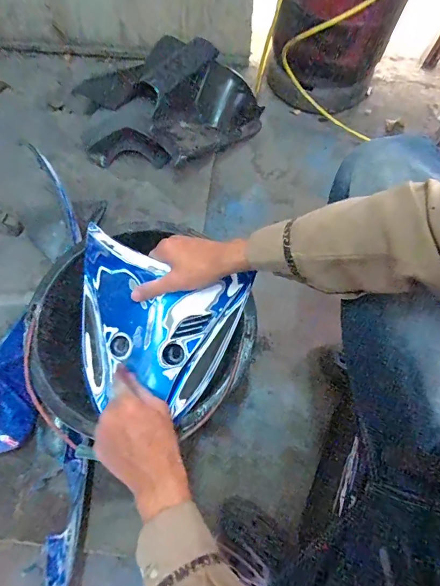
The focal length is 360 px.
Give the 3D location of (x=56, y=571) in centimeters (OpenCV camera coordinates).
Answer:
(-24.8, 42.2, 55.1)

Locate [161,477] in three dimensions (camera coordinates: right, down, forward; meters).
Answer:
(-0.060, 0.187, 0.368)

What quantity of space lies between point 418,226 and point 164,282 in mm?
291

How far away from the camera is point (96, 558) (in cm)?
66.3

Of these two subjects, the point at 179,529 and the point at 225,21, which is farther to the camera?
the point at 225,21

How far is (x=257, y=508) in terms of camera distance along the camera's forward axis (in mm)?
649

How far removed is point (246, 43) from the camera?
3.403 feet

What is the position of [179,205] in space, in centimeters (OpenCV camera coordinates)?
(-9.8, -21.3, 88.5)

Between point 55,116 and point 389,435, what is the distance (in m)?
1.117

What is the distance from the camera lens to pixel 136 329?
1.589 ft

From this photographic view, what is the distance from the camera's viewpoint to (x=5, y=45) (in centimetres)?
106.2

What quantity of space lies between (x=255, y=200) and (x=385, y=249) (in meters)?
0.585

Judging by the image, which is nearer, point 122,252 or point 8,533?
point 122,252

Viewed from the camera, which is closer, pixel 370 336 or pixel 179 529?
pixel 179 529

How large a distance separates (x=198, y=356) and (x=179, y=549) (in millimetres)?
221

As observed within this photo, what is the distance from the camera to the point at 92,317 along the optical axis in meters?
0.518

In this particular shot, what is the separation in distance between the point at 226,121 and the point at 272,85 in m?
0.208

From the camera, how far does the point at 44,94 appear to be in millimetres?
1082

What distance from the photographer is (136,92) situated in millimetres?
905

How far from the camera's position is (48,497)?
0.660 m

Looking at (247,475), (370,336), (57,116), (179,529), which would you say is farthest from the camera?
(57,116)

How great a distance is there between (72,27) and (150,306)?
103.0 cm

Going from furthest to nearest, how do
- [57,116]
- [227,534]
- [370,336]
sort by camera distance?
1. [57,116]
2. [227,534]
3. [370,336]
